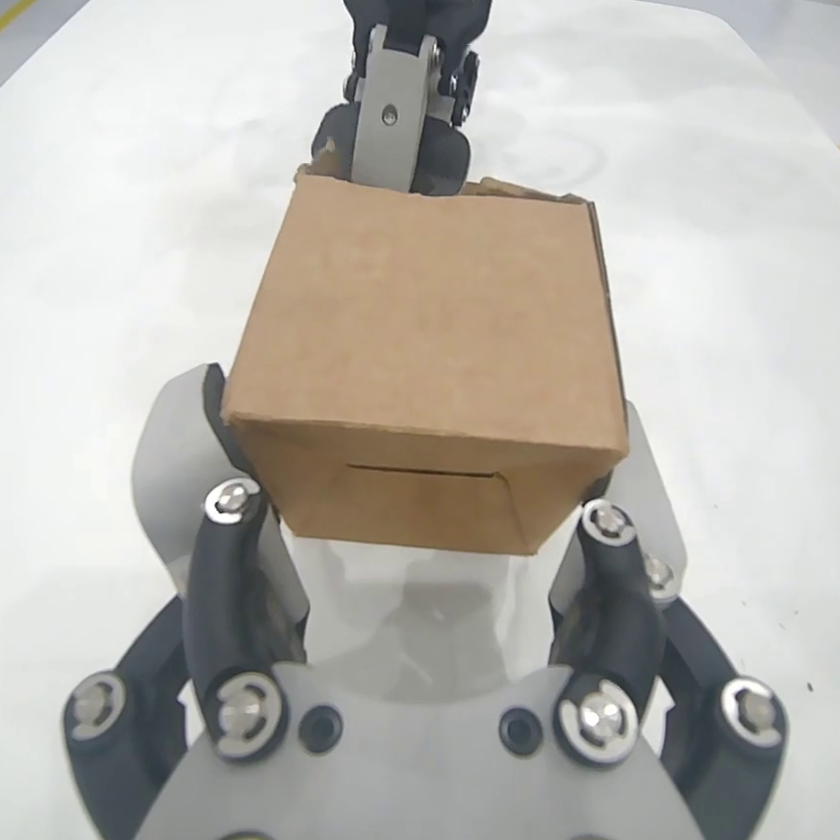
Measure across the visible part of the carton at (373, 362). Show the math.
Real size ~ 7.7 cm
Opposite edges: (238, 349), (621, 388)
Size in pixels = sqrt((621 - 238)**2 + (388 - 349)**2) = 385 px
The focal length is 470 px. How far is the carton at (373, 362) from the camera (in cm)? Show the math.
Distance = focal length * real size / size in pixels = 470 * 7.7 / 385 = 9.4 cm
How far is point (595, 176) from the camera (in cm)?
27.8
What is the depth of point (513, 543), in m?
0.137
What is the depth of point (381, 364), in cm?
9.2
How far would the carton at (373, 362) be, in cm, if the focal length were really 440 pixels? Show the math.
Distance = focal length * real size / size in pixels = 440 * 7.7 / 385 = 8.8 cm
